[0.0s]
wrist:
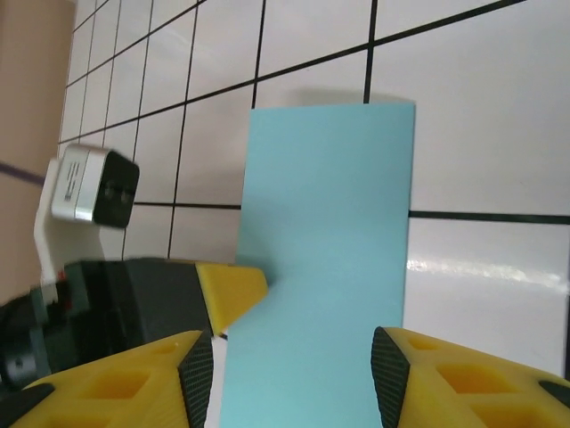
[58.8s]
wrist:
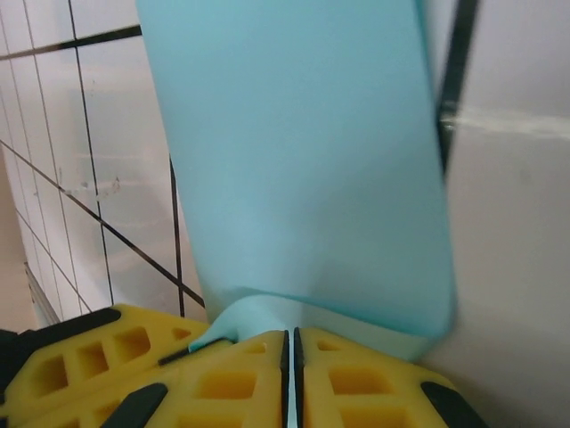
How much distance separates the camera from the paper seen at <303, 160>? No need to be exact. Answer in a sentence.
The paper seen at <303, 160> is at a depth of 8 centimetres.
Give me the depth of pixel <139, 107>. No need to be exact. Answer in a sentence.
From the viewpoint of this photo, pixel <139, 107> is 15 centimetres away.
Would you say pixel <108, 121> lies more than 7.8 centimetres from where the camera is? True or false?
True.
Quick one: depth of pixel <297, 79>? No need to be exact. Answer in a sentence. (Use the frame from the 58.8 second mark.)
The estimated depth of pixel <297, 79> from the camera is 8 centimetres.
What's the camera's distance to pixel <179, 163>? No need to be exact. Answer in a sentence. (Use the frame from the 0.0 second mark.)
Looking through the camera, pixel <179, 163> is about 34 centimetres away.
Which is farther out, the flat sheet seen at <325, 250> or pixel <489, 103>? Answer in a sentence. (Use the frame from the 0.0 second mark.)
Depth comparison of the flat sheet seen at <325, 250> and pixel <489, 103>: the farther is the flat sheet seen at <325, 250>.
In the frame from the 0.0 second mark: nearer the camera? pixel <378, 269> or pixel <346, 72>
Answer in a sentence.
Comparing pixel <378, 269> and pixel <346, 72>, the smaller distance from the camera belongs to pixel <378, 269>.
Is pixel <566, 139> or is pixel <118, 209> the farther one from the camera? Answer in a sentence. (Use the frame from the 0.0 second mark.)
Checking pixel <566, 139> against pixel <118, 209>, the farther from the camera turns out to be pixel <118, 209>.
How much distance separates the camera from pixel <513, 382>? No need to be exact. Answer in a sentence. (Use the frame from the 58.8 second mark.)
The depth of pixel <513, 382> is 6 centimetres.
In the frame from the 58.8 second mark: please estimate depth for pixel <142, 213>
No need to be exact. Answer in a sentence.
Pixel <142, 213> sits 17 centimetres from the camera.
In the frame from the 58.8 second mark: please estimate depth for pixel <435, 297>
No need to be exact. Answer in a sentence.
The z-distance from the camera to pixel <435, 297> is 7 centimetres.
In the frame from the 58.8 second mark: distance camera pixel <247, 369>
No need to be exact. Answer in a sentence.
The distance between the camera and pixel <247, 369> comes out to 7 centimetres.
